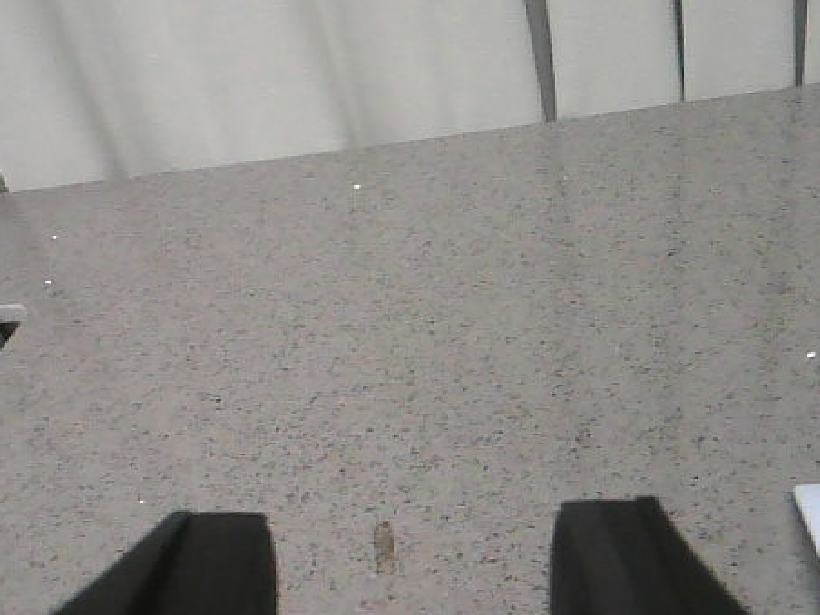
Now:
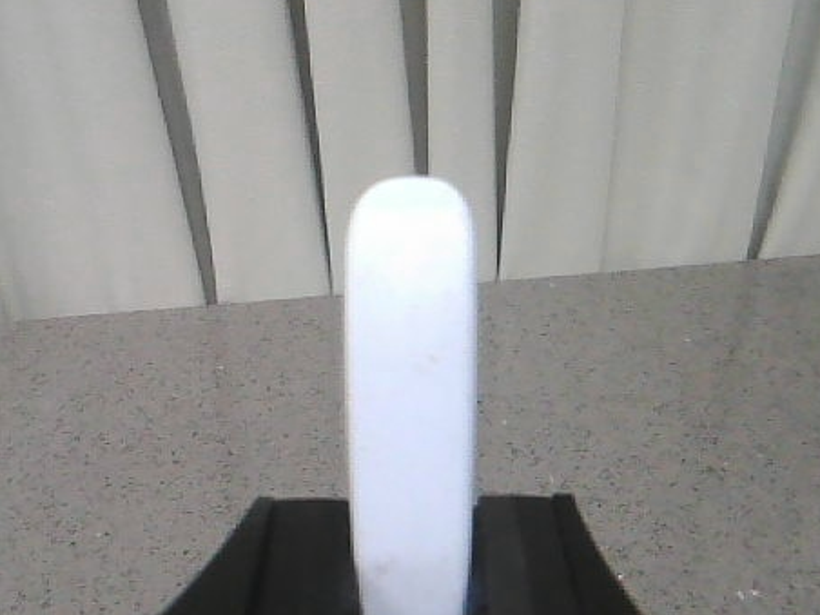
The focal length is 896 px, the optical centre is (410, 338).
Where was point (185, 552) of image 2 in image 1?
[542, 342]
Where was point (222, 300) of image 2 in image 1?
[562, 115]
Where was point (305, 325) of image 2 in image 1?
[655, 133]
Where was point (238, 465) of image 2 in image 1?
[590, 265]
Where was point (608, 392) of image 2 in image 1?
out of view
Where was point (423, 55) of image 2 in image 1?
out of view
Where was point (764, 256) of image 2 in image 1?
out of view
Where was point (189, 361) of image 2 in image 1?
[532, 173]
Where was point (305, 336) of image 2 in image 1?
[656, 144]
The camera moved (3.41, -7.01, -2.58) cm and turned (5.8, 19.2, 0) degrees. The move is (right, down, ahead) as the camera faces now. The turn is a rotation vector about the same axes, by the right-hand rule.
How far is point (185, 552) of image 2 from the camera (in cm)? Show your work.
In image 1: (542, 342)
Lens distortion: small
Without the rotation = (542, 342) rotated by (-5.8, -19.2, 0) degrees = (238, 434)
Disparity in y = 434 - 552 = -118 px
Pixels from centre = 434 - 338 = 96 px
Depth = (focal length * move down - pixels from centre * move ahead) / disparity = (896 * (-7.01) - 96 * (-2.58)) / (-118) = (-6280.96 - (-247.68)) / (-118) = -6033.28 / (-118) = 51.1 cm
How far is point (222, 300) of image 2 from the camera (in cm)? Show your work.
In image 1: (562, 115)
Lens distortion: small
Without the rotation = (562, 115) rotated by (-5.8, -19.2, 0) degrees = (259, 210)
Disparity in y = 210 - 300 = -90 px
Pixels from centre = 210 - 338 = -128 px
Depth = (focal length * move down - pixels from centre * move ahead) / disparity = (896 * (-7.01) - (-128) * (-2.58)) / (-90) = (-6280.96 - 330.24) / (-90) = -6611.2 / (-90) = 73.5 cm
